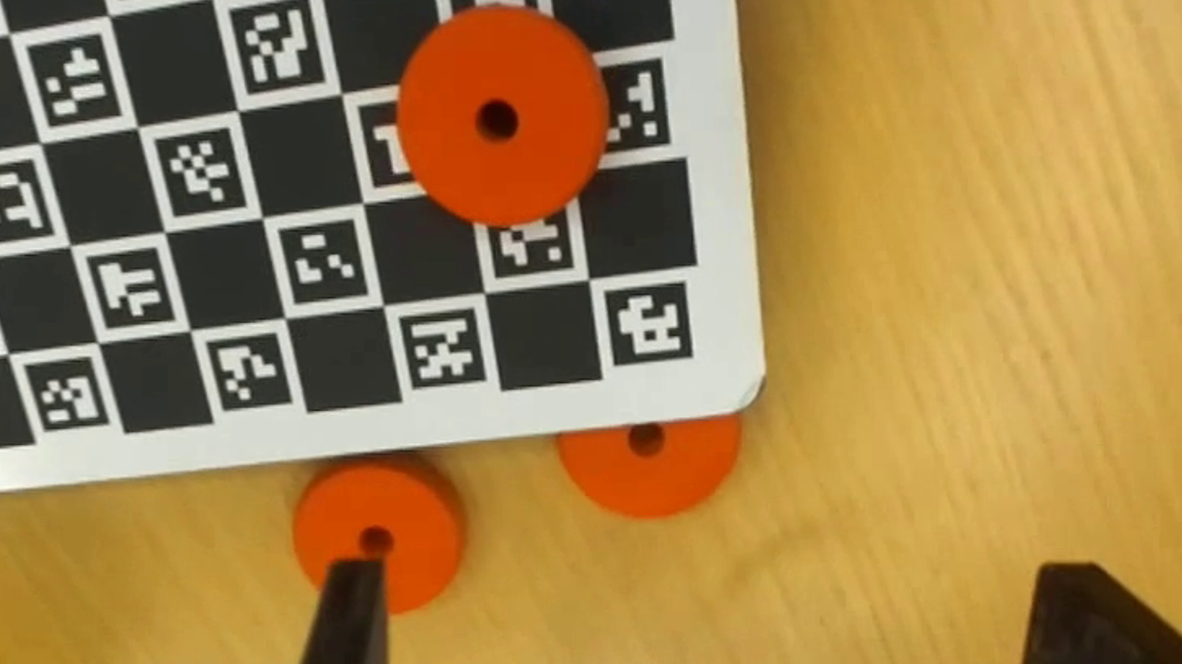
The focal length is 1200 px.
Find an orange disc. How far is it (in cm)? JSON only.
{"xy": [506, 106], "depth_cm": 21.2}
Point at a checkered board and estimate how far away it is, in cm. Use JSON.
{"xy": [43, 49], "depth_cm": 22.3}
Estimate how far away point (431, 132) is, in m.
0.21
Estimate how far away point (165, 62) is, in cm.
22.1
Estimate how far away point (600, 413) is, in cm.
23.4
